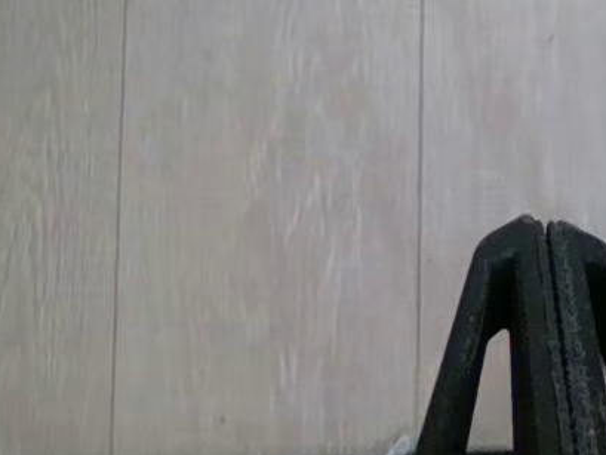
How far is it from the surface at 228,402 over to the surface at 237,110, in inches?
7.4 in
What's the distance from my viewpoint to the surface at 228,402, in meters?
0.621 m
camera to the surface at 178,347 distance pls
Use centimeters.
62.9 cm
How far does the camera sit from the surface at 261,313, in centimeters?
62.7 cm
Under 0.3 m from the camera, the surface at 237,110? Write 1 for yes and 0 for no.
0
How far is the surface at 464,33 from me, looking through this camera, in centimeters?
63.1 cm
